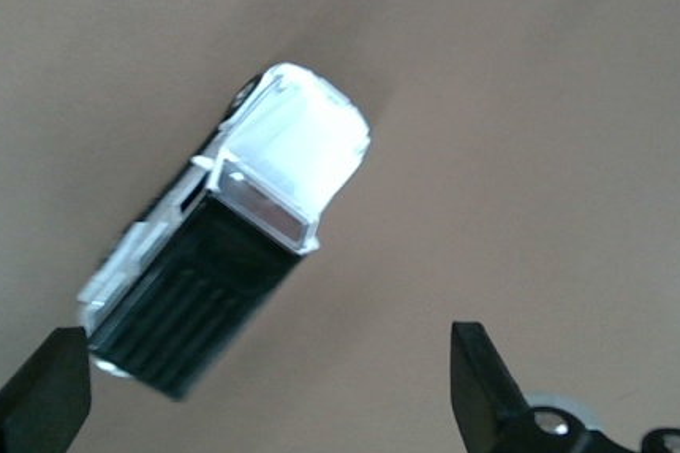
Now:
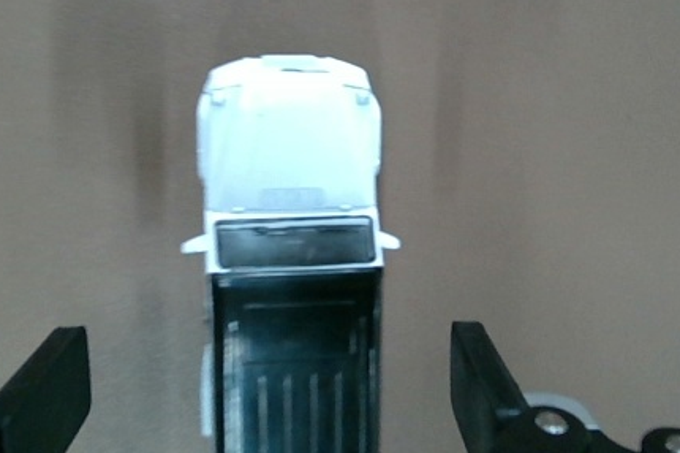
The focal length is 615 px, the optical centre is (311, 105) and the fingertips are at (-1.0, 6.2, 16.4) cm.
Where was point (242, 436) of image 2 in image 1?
[152, 290]
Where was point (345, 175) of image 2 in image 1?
[313, 185]
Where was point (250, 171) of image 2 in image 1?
[266, 144]
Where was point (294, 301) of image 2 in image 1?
[244, 234]
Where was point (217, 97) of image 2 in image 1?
[282, 83]
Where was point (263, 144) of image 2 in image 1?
[286, 130]
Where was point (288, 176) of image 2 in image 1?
[283, 163]
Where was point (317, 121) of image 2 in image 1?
[325, 140]
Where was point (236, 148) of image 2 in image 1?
[269, 123]
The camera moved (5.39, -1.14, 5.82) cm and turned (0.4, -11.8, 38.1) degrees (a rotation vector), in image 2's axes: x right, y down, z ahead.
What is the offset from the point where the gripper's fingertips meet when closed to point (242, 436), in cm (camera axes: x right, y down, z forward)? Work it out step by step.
Same point in image 1: (152, 290)
Lens distortion: small
Without the rotation = (152, 290) rotated by (-0.4, 11.8, -38.1) degrees = (420, 310)
Disparity in x = 420 - 242 = 178 px
Pixels from centre = 420 - 311 = 109 px
Depth = (focal length * move right - pixels from centre * move ahead) / disparity = (615 * 5.39 - 109 * 5.82) / 178 = (3314.85 - 634.38) / 178 = 2680.47 / 178 = 15.1 cm
Right of the camera = (x - centre x) * depth / focal length = (242 - 311) * 15.1 / 615 = -1.7 cm
Down from the camera = (y - centre y) * depth / focal length = (436 - 105) * 15.1 / 615 = 8.1 cm
Offset = (right, down, depth) - fingertips = (-1.7, 8.1, 15.1) - (-1.0, 6.2, 16.4) = (-0.7, 1.9, -1.3) cm
Between the fingers? no
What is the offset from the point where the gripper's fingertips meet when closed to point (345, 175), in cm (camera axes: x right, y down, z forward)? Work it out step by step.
Same point in image 1: (313, 185)
Lens distortion: small
Without the rotation = (313, 185) rotated by (-0.4, 11.8, -38.1) degrees = (485, 131)
Disparity in x = 485 - 345 = 140 px
Pixels from centre = 485 - 311 = 174 px
Depth = (focal length * move right - pixels from centre * move ahead) / disparity = (615 * 5.39 - 174 * 5.82) / 140 = (3314.85 - 1012.68) / 140 = 2302.17 / 140 = 16.4 cm
Right of the camera = (x - centre x) * depth / focal length = (345 - 311) * 16.4 / 615 = 0.9 cm
Down from the camera = (y - centre y) * depth / focal length = (175 - 105) * 16.4 / 615 = 1.9 cm
Offset = (right, down, depth) - fingertips = (0.9, 1.9, 16.4) - (-1.0, 6.2, 16.4) = (1.9, -4.3, 0.0) cm
Between the fingers? no
